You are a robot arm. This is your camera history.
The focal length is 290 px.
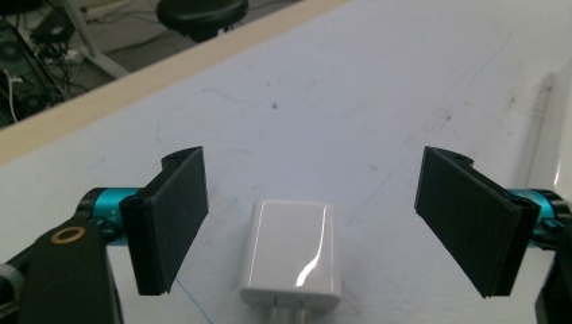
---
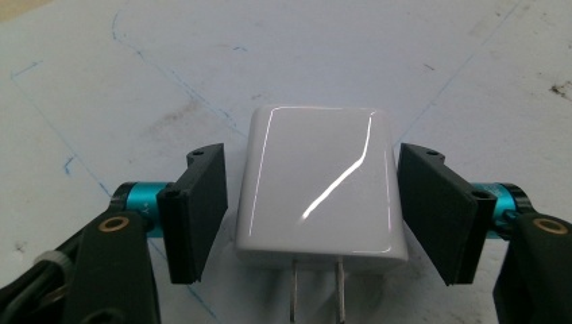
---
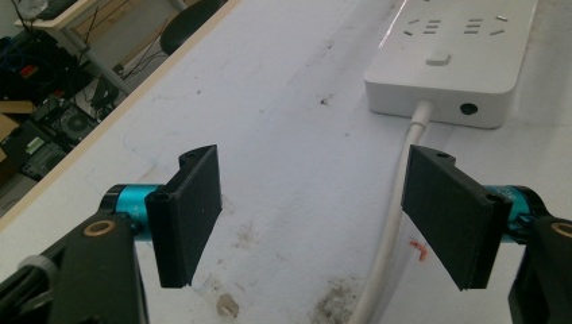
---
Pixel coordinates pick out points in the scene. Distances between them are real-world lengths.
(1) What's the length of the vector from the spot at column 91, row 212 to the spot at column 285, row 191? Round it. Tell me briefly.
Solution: Approximately 19 centimeters.
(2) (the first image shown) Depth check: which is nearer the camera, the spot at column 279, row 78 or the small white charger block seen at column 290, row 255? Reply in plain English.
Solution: Looks like the small white charger block seen at column 290, row 255.
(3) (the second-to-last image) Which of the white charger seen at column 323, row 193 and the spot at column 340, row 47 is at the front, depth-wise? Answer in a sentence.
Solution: The white charger seen at column 323, row 193 is closer to the camera.
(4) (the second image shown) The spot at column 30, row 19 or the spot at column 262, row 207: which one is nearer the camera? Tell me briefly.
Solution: The spot at column 262, row 207 is nearer the lens.
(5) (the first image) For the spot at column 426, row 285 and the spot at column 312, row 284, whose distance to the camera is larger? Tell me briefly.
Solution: The more distant is the spot at column 426, row 285.
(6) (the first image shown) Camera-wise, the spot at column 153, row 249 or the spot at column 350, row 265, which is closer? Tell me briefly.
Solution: That's the spot at column 153, row 249.
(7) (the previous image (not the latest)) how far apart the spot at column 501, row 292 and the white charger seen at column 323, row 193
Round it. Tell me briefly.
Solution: It comes to 4 centimeters.
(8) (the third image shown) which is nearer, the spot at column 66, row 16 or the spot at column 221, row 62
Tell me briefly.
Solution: The spot at column 221, row 62 is closest.
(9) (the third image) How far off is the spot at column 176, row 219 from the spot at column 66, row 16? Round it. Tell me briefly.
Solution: Looks like 132 centimeters.
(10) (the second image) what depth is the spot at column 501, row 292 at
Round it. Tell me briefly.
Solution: Estimated at 6 centimeters.
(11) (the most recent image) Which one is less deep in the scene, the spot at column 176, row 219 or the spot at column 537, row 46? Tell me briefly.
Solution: The spot at column 176, row 219 sits closer.
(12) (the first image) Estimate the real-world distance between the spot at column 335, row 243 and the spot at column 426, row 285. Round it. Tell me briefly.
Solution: Somewhere around 6 centimeters.
